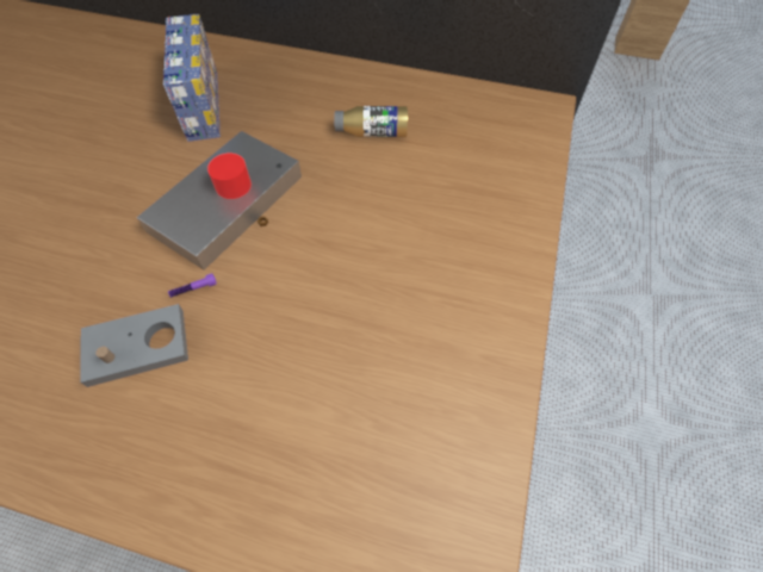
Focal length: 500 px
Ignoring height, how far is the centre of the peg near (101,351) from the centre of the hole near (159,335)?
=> Roughly 2.3 in.
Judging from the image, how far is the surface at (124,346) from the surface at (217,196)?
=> Roughly 8.9 in.
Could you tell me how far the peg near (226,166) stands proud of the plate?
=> Roughly 1.4 in.
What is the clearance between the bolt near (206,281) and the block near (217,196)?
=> Roughly 0.6 in.
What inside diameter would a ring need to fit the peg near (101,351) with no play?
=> Roughly 0.5 in.
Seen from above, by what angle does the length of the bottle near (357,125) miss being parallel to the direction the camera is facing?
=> Roughly 89 degrees.
